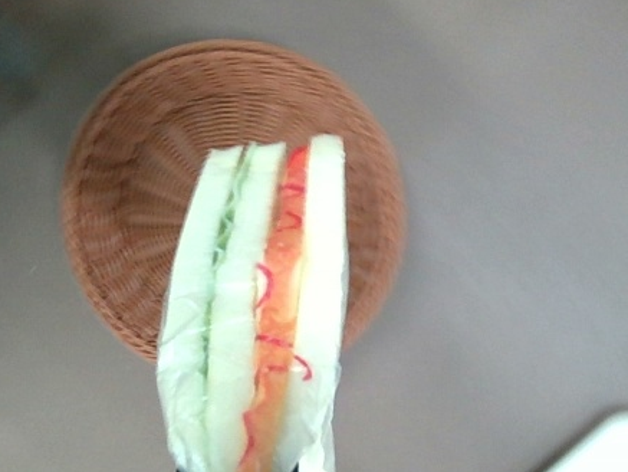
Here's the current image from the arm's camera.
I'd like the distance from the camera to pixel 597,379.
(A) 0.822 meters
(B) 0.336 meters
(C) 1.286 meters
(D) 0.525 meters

D

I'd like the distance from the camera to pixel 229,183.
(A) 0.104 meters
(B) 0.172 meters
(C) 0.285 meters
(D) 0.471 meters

B

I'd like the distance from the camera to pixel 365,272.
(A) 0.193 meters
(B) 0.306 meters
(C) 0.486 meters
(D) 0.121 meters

C

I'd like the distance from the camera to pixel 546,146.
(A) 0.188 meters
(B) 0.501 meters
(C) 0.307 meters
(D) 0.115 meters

B

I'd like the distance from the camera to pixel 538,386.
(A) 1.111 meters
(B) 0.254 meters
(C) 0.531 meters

C

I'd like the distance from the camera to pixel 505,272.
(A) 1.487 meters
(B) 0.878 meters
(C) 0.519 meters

C

